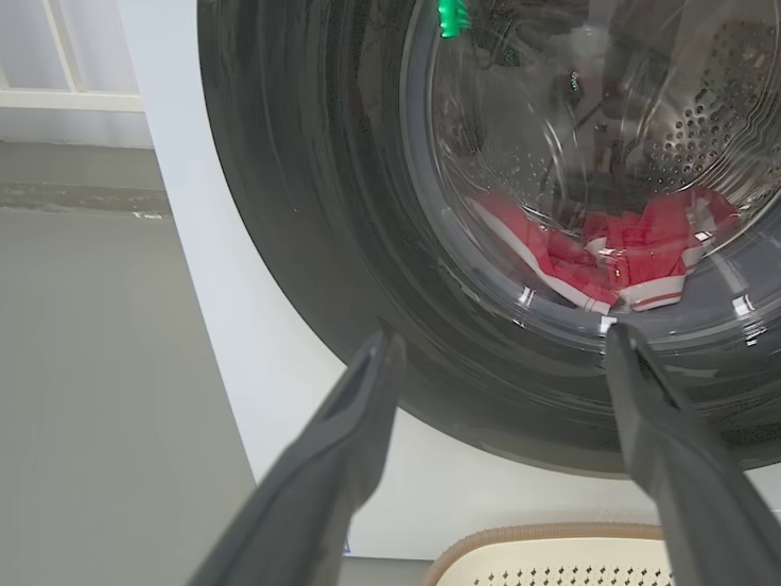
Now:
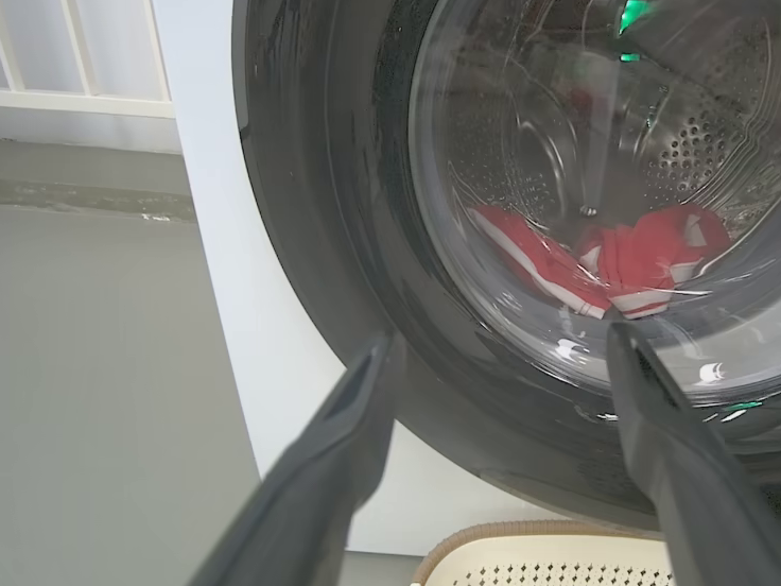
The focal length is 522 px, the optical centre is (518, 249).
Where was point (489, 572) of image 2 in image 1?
[498, 578]
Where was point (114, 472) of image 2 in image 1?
[108, 481]
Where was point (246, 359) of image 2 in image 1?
[235, 364]
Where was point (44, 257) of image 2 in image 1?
[33, 259]
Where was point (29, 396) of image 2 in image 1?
[20, 403]
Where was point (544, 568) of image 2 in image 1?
[551, 572]
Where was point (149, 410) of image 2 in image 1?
[143, 415]
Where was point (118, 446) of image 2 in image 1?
[112, 453]
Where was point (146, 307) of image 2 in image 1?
[139, 308]
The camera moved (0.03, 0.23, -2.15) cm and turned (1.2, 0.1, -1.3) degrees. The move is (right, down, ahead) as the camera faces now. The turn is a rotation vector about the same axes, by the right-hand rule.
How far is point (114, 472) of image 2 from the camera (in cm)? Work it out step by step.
Same point in image 1: (108, 481)
Lens distortion: too large to triangulate
Depth ≈ 53.4 cm
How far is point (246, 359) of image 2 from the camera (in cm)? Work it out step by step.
Same point in image 1: (235, 364)
Lens distortion: small
With the camera's turn undone = (235, 364) rotated by (-1.2, -0.1, 1.3) degrees = (230, 369)
Parallax in x = 230 − 246 = -16 px
Pixels from centre = 230 − 518 = -288 px
Depth = (focal length × move right − pixels from centre × move ahead) / parallax = (522 × 0.03 − (-288) × (-2.15)) / (-16) = (15.66 − 619.2) / (-16) = -603.54 / (-16) = 37.7 cm
